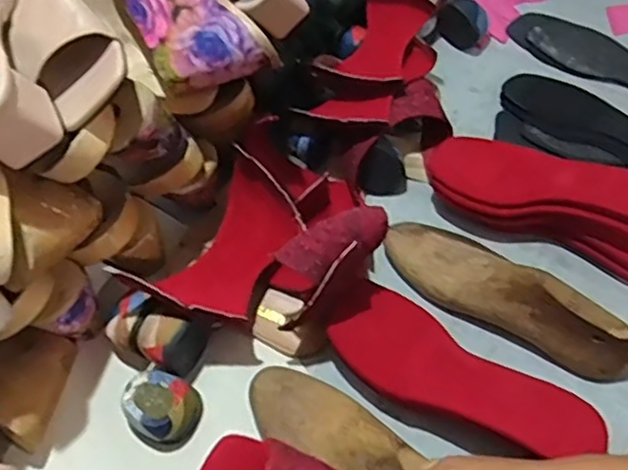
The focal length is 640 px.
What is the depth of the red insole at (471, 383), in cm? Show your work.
Edges: (342, 304), (604, 452)
Physical span: about 24.6 cm
Span in pixels = sqrt((604 - 342)^2 + (452 - 304)^2) = 301 px
Depth = focal length * physical span / span in pixels = 640 * 24.6 / 301 = 52.3 cm
